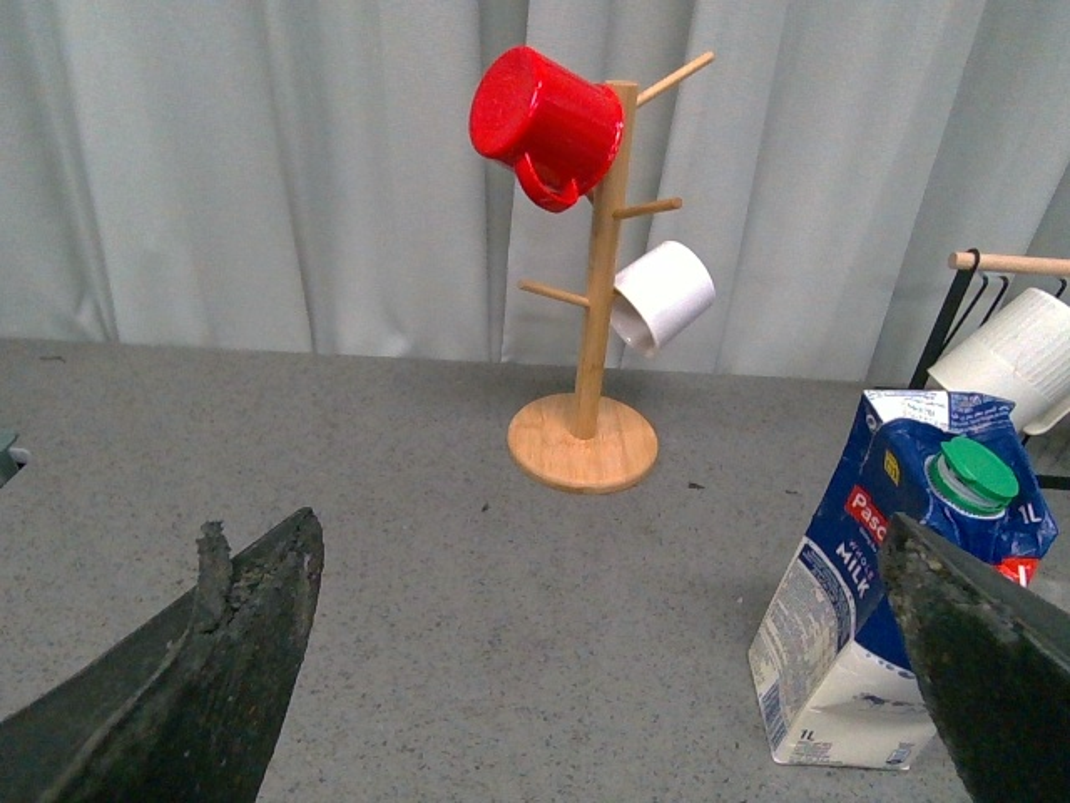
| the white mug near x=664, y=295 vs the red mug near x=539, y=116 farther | white mug |
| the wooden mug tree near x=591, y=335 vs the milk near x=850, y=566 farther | wooden mug tree |
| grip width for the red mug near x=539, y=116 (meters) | 0.09 |
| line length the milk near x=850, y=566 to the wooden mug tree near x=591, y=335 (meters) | 0.26 |
